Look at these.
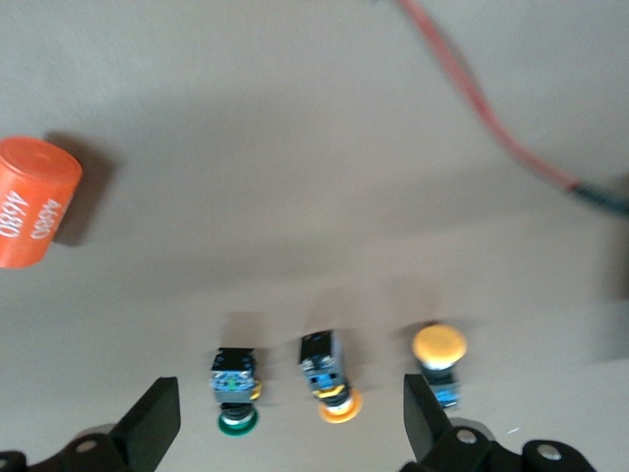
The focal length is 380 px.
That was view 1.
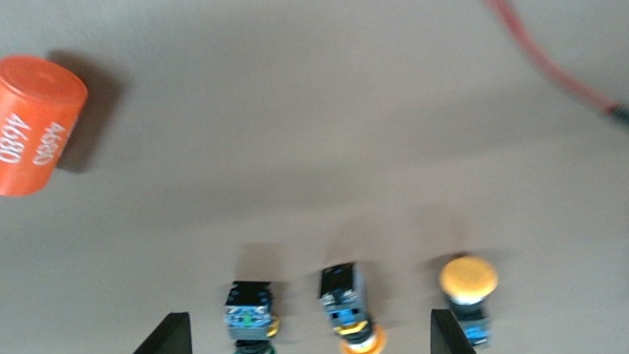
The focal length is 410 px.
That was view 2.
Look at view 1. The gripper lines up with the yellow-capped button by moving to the right.
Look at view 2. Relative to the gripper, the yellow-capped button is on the right.
